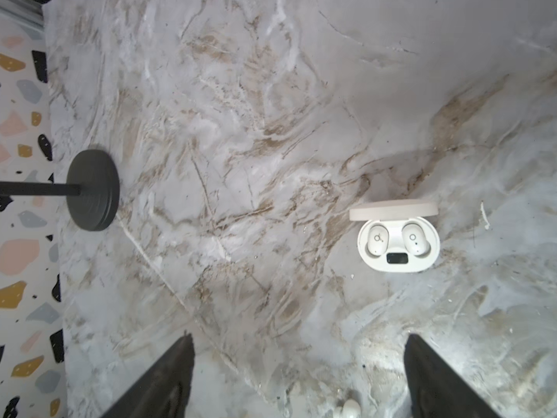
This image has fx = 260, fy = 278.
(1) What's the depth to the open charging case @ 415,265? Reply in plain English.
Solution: About 188 mm from the camera.
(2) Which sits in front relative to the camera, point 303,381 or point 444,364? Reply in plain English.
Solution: Pretty sure it's point 444,364.
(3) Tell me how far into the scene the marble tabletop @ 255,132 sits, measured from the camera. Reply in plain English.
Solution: Roughly 277 mm from the viewpoint.
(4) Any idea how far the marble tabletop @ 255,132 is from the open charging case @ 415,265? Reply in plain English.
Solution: About 193 mm, straight-line.
